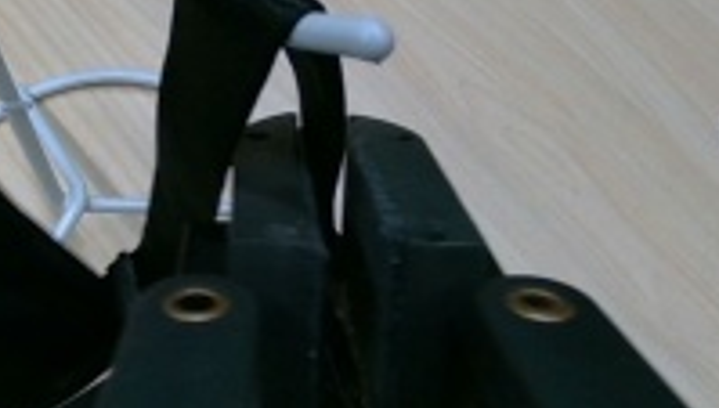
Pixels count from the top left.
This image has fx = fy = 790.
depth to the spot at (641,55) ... 34.2 centimetres.
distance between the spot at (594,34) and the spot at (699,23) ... 4.8 centimetres.
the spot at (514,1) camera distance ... 34.6 centimetres.
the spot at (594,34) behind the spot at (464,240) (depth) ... 26.5 centimetres.
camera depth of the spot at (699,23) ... 35.3 centimetres.
